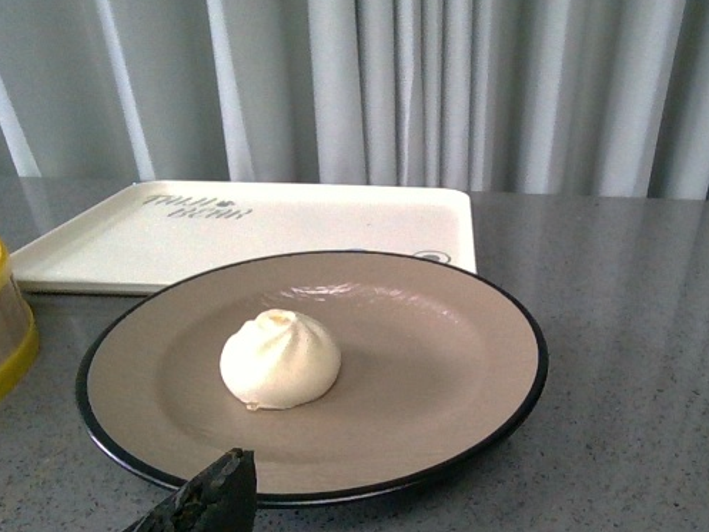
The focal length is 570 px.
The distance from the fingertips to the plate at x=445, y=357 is 221mm.
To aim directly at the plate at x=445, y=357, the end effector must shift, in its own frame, down.
